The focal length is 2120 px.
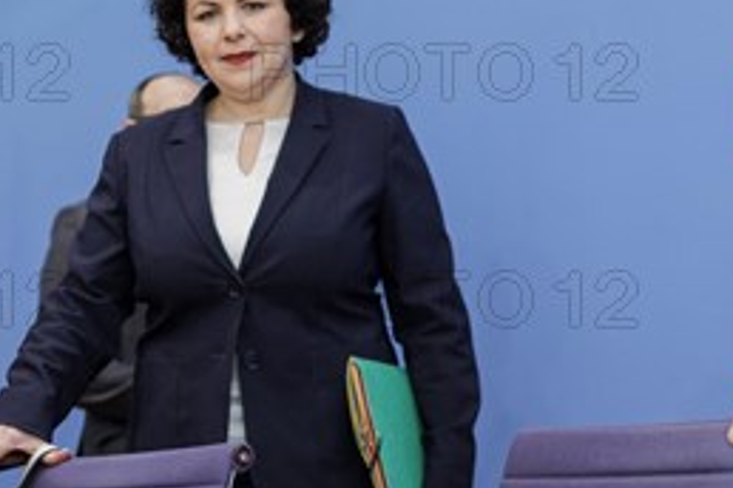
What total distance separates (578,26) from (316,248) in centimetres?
144

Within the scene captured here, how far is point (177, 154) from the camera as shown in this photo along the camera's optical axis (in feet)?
9.10

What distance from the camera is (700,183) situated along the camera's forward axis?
12.4ft

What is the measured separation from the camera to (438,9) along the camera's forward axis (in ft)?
14.0

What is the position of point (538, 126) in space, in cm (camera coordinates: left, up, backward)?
(-33, 23, -406)

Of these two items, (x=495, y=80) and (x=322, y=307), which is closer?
(x=322, y=307)

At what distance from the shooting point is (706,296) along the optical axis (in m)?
3.75

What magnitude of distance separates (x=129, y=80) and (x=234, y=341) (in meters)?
2.57

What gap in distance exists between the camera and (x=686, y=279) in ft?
12.4

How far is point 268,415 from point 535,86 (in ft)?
5.19

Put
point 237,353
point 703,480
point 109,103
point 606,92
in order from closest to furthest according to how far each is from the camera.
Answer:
point 703,480 → point 237,353 → point 606,92 → point 109,103

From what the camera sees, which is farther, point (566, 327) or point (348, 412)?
point (566, 327)

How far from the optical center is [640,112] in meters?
3.88

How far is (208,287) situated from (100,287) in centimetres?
14

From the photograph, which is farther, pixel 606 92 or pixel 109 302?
pixel 606 92

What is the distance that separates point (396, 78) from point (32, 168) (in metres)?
1.49

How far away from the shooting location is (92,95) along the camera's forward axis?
17.4ft

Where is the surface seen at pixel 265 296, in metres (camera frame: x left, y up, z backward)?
(0.13, -0.07, -2.68)

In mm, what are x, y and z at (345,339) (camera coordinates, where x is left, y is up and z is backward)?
(27, -120, -2709)

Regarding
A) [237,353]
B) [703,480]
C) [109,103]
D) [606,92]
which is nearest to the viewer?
[703,480]

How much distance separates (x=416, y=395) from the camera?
8.91ft

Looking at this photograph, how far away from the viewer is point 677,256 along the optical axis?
381 cm

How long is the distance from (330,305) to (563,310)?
1359 millimetres
